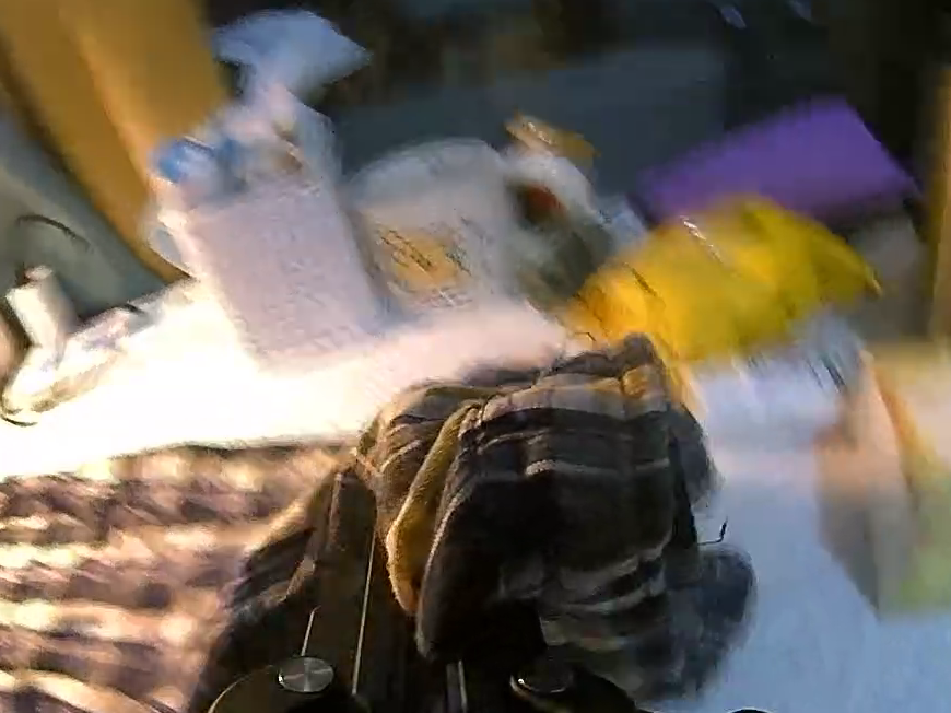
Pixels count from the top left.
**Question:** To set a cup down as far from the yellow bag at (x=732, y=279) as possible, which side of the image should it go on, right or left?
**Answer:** left

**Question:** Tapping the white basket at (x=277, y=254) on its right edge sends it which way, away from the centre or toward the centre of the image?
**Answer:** away from the centre

